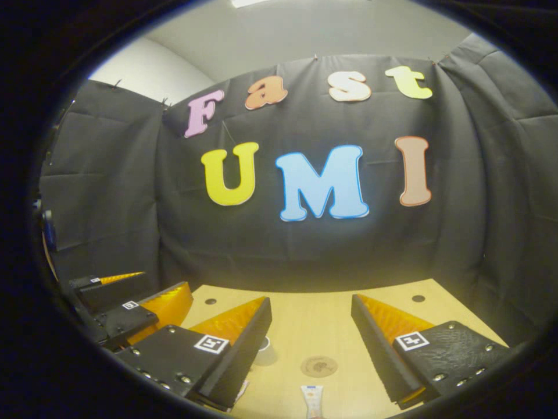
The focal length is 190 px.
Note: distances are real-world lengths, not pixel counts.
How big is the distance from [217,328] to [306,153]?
679mm

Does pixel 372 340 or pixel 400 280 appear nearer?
pixel 372 340

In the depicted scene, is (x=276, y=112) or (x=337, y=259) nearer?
(x=337, y=259)

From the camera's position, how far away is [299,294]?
27.14 inches

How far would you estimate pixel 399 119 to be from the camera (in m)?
0.566

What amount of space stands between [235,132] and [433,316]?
3.498ft

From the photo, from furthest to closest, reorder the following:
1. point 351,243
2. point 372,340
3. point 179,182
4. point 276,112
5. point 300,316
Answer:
point 179,182 → point 276,112 → point 351,243 → point 300,316 → point 372,340

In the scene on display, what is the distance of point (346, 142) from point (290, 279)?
2.094 feet

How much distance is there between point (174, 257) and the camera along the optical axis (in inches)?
32.81

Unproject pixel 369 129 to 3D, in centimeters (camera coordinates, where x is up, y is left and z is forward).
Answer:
(36.0, -33.5, 59.9)

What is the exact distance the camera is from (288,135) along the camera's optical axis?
0.694 m

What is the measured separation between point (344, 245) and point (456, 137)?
2.441 ft

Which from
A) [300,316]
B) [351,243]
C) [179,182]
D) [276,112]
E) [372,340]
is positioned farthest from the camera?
[179,182]

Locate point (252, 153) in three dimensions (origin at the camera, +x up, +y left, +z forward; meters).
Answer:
(0.260, 0.115, 0.732)

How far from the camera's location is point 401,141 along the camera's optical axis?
54.0 cm

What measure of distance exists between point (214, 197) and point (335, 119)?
62.3 cm

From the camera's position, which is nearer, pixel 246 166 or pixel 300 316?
pixel 300 316

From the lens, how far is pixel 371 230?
1.919ft

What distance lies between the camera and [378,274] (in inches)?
23.08

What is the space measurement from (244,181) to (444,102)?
105.8 cm

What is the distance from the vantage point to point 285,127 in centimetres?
70.0

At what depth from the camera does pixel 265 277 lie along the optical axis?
0.721m

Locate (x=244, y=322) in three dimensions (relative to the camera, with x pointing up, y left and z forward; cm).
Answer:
(-7.8, 2.5, 9.6)
